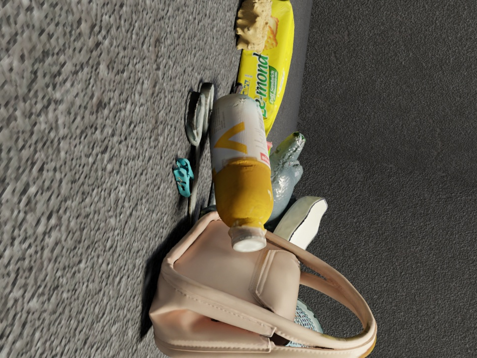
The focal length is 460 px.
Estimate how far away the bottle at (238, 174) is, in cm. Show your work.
Opposite edges: (233, 94), (248, 252)
True span ≈ 18.3 cm
Span in pixels = sqrt((248 - 233)^2 + (252 - 94)^2) = 159 px
Depth = focal length * true span / span in pixels = 460 * 18.3 / 159 = 52.9 cm
